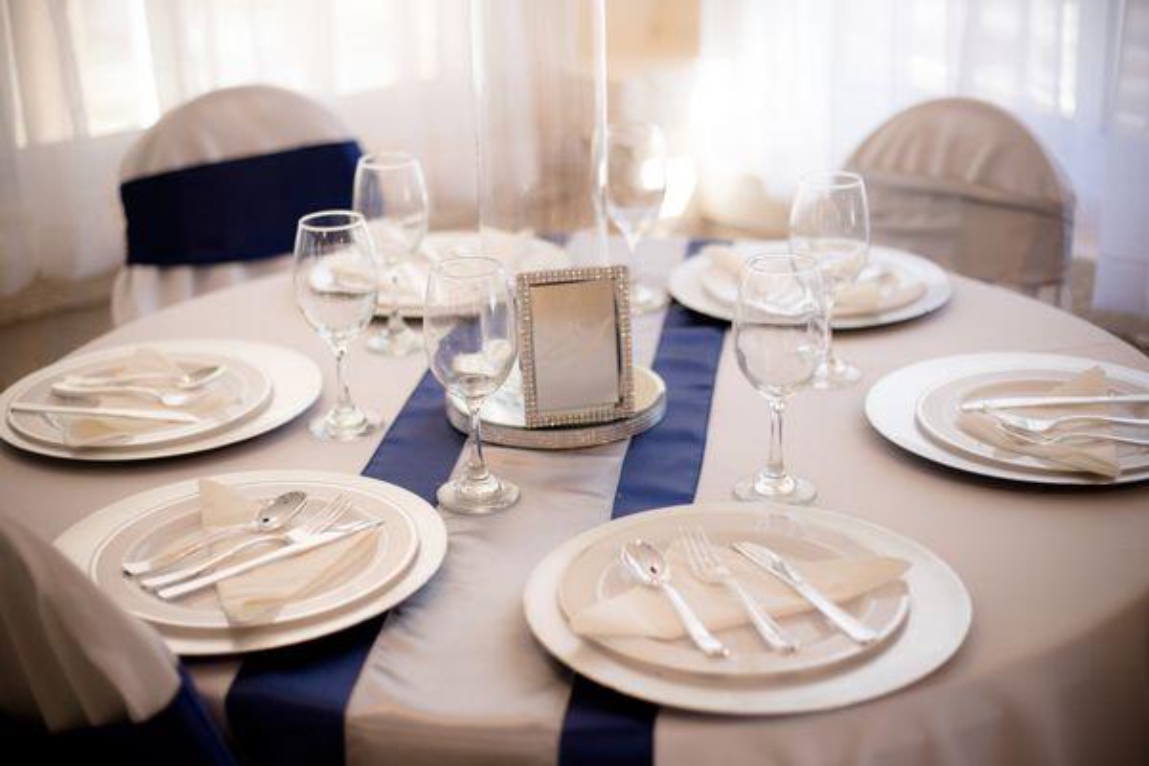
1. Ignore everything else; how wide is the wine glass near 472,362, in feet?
0.2 ft
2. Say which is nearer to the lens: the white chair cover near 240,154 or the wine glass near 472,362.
The wine glass
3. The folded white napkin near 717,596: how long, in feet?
0.8 ft
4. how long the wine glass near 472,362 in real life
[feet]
0.7 ft
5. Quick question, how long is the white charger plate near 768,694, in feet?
1.0 ft
